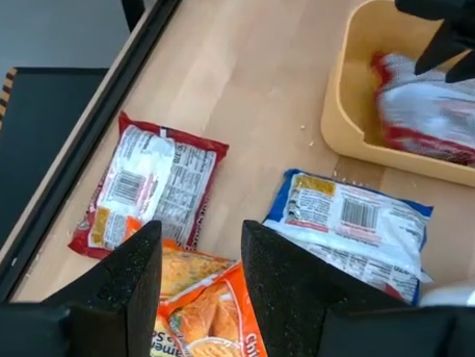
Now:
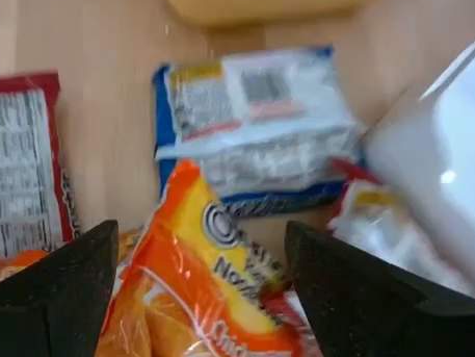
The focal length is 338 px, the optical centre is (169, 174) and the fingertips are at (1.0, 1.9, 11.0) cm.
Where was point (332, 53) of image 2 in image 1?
[431, 213]
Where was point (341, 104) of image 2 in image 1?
[414, 254]
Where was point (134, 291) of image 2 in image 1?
[217, 290]
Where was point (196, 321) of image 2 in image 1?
[241, 325]
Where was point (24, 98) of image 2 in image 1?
[204, 154]
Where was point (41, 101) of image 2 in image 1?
[212, 160]
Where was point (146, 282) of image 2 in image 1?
[225, 289]
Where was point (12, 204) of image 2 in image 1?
[171, 210]
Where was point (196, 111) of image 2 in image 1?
[303, 208]
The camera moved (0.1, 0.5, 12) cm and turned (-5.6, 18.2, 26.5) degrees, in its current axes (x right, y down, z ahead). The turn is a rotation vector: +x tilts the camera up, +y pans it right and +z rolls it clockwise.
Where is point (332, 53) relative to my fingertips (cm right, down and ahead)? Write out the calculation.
Same point in image 1: (431, 213)
Lens distortion: small
Without the rotation = (431, 213) rotated by (5.6, -18.2, -26.5) degrees = (278, 97)
Disparity in x = 278 - 332 = -54 px
Pixels from centre = 278 - 169 = 109 px
Depth = (focal length × move right - pixels from centre × move ahead) / disparity = (338 × 0.1 - 109 × 12) / (-54) = (33.8 - 1308) / (-54) = -1274.2 / (-54) = 23.6 cm
Right of the camera ≈ 11.6 cm
Down from the camera ≈ -8.6 cm
From the fingertips = (right, down, depth) - fingertips = (11.6, -8.6, 23.6) - (1.0, 1.9, 11.0) = (10.6, -10.5, 12.6) cm
Is that point where the fingertips would close? no
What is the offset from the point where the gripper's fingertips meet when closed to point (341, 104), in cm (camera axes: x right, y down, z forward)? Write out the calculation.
Same point in image 1: (414, 254)
Lens distortion: small
Without the rotation = (414, 254) rotated by (5.6, -18.2, -26.5) degrees = (280, 135)
Disparity in x = 280 - 341 = -61 px
Pixels from centre = 280 - 169 = 111 px
Depth = (focal length × move right - pixels from centre × move ahead) / disparity = (338 × 0.1 - 111 × 12) / (-61) = (33.8 - 1332) / (-61) = -1298.2 / (-61) = 21.3 cm
Right of the camera ≈ 11.0 cm
Down from the camera ≈ -4.4 cm
From the fingertips = (right, down, depth) - fingertips = (11.0, -4.4, 21.3) - (1.0, 1.9, 11.0) = (10.0, -6.3, 10.3) cm
Is that point where the fingertips would close? no
